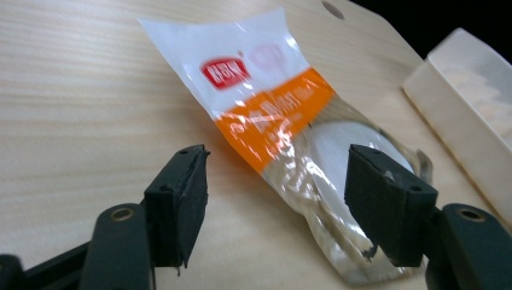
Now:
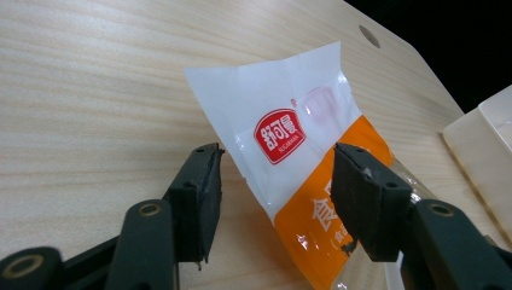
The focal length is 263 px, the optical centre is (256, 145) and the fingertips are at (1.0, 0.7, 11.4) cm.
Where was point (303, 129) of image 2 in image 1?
[249, 72]
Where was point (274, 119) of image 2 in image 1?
[221, 62]
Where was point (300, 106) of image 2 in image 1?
[246, 56]
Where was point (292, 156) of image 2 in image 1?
[237, 88]
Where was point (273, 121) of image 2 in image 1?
[219, 63]
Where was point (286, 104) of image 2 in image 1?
[233, 54]
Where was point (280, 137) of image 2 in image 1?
[226, 75]
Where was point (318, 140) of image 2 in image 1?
[262, 80]
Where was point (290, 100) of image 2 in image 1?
[236, 51]
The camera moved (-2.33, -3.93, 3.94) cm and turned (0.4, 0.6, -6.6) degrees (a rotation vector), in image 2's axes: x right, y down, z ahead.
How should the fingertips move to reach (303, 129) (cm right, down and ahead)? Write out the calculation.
In image 1: (249, 72)
Lens distortion: small
Without the rotation = (249, 72) rotated by (-0.4, -0.6, 6.6) degrees = (255, 73)
Disparity in y = 73 − 129 = -56 px
Pixels from centre = 73 − 145 = -72 px
Depth = (focal length × move down − pixels from centre × move ahead) ÷ disparity = (263 × (-3.93) − (-72) × 3.94) ÷ (-56) = (-1033.59 − (-283.68)) ÷ (-56) = -749.91 ÷ (-56) = 13.4 cm
Right of the camera = (x − centre x) × depth ÷ focal length = (303 − 256) × 13.4 ÷ 263 = 2.4 cm
Down from the camera = (y − centre y) × depth ÷ focal length = (129 − 145) × 13.4 ÷ 263 = -0.8 cm
Offset = (right, down, depth) − fingertips = (2.4, -0.8, 13.4) − (1.0, 0.7, 11.4) = (1.4, -1.5, 2.0) cm
Between the fingers? no
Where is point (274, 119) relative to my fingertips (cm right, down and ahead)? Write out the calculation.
In image 1: (221, 62)
Lens distortion: small
Without the rotation = (221, 62) rotated by (-0.4, -0.6, 6.6) degrees = (228, 60)
Disparity in y = 60 − 119 = -59 px
Pixels from centre = 60 − 145 = -85 px
Depth = (focal length × move down − pixels from centre × move ahead) ÷ disparity = (263 × (-3.93) − (-85) × 3.94) ÷ (-59) = (-1033.59 − (-334.9)) ÷ (-59) = -698.69 ÷ (-59) = 11.8 cm
Right of the camera = (x − centre x) × depth ÷ focal length = (274 − 256) × 11.8 ÷ 263 = 0.8 cm
Down from the camera = (y − centre y) × depth ÷ focal length = (119 − 145) × 11.8 ÷ 263 = -1.2 cm
Offset = (right, down, depth) − fingertips = (0.8, -1.2, 11.8) − (1.0, 0.7, 11.4) = (-0.2, -1.9, 0.4) cm
Between the fingers? maybe
